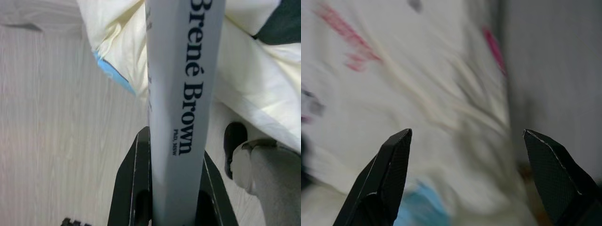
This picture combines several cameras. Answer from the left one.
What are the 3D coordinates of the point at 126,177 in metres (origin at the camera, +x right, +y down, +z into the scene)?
(-0.009, 0.023, 0.067)

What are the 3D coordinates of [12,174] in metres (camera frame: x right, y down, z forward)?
(-0.660, 0.287, 0.895)

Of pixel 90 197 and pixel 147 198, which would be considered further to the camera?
pixel 90 197

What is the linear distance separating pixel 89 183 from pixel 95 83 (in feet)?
1.364

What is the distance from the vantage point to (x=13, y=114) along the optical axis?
0.837 m

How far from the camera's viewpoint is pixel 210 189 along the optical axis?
67 millimetres

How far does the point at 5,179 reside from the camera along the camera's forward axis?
2.986 ft

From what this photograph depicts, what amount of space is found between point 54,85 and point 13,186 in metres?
0.553

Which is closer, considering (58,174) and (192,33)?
(192,33)

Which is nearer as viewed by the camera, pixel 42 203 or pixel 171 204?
pixel 171 204

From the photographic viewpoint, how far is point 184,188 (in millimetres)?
59

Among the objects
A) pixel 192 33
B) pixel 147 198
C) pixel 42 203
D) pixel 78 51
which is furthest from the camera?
pixel 42 203

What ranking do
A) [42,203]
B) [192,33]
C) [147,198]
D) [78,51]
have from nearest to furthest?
[192,33] → [147,198] → [78,51] → [42,203]

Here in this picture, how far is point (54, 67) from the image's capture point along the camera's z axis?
2.483 ft

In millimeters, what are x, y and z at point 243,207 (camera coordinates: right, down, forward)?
(318, 328, 662)

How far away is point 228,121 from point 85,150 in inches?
21.63

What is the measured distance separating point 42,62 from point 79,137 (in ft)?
1.111

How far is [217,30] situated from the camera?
0.043 meters

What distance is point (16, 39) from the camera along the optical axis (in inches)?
30.85

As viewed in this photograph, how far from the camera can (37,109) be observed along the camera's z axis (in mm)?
800

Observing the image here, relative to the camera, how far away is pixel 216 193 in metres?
0.066

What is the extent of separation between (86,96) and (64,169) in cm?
33.8

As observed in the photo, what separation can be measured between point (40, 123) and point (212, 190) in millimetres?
887
